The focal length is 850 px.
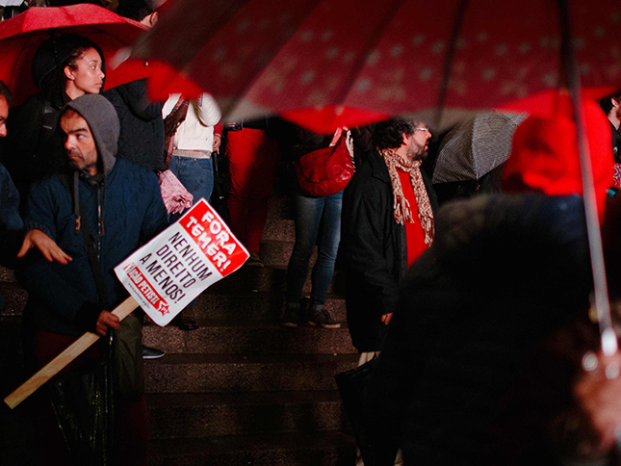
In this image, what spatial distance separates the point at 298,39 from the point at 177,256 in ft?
8.21

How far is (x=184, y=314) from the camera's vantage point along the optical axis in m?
6.31

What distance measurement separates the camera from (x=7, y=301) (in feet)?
19.0

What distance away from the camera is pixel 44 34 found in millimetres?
5682

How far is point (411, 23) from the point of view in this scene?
5.87 ft

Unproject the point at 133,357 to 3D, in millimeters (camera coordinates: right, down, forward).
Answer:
(-866, 611, 4170)

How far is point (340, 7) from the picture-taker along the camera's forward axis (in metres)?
1.73

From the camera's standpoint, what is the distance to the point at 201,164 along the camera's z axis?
645 cm

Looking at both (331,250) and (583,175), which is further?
(331,250)

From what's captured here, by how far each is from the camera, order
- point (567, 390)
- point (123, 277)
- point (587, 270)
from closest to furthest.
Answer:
point (567, 390) → point (587, 270) → point (123, 277)

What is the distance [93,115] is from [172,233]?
2.25 ft

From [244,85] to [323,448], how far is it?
4190mm

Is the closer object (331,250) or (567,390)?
(567,390)

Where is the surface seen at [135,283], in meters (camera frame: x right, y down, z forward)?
(-0.84, 0.24, 4.08)

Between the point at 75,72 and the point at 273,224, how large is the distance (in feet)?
10.8

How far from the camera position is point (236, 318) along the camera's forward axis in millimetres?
6807

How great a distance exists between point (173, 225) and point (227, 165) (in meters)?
3.57

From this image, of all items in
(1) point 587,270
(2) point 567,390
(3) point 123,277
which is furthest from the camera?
(3) point 123,277

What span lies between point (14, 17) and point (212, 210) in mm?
2262

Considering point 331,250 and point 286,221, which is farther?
point 286,221

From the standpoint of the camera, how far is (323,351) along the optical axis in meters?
6.66

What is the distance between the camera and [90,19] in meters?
5.54

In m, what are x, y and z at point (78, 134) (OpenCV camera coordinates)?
(-1.11, -0.47, 4.15)
